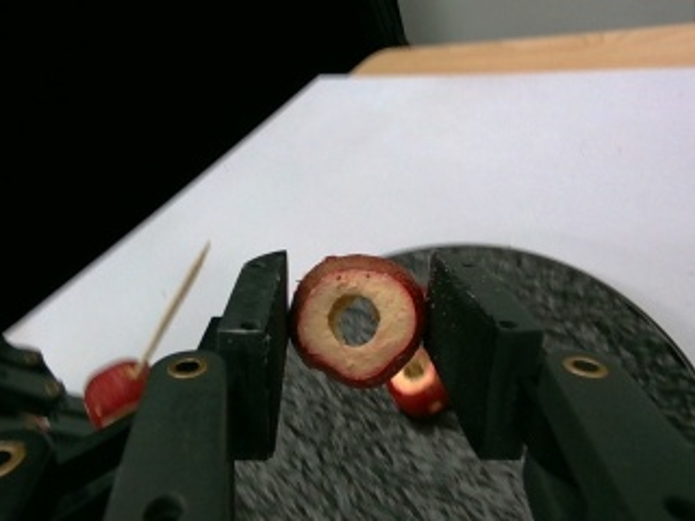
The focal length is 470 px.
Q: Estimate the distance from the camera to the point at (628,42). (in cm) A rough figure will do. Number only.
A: 40
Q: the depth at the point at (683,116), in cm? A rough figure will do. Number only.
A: 28
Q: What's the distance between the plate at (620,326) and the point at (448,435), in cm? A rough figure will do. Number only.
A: 8
